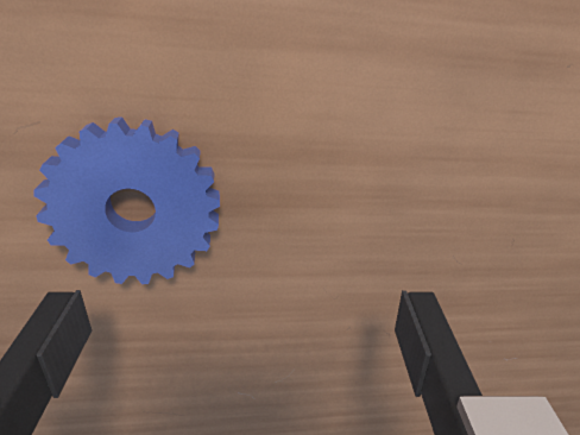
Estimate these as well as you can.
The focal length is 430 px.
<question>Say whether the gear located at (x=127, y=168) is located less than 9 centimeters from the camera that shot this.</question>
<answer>no</answer>
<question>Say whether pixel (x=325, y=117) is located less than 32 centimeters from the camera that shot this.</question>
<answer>yes</answer>
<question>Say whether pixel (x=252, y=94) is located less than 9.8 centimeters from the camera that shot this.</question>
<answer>no</answer>
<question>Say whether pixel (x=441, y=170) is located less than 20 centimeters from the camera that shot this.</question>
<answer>yes</answer>
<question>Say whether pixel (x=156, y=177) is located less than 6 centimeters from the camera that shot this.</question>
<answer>no</answer>
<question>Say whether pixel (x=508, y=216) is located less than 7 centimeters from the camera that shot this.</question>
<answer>no</answer>
